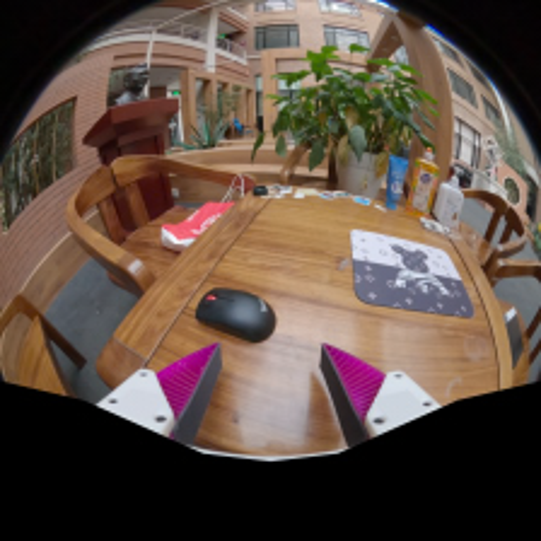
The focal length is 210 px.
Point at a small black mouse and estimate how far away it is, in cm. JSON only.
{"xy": [247, 317], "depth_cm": 22.9}
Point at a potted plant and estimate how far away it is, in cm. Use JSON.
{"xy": [358, 119], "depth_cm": 72.1}
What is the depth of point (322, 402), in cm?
17.3
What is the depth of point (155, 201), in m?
1.460
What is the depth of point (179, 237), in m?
0.618
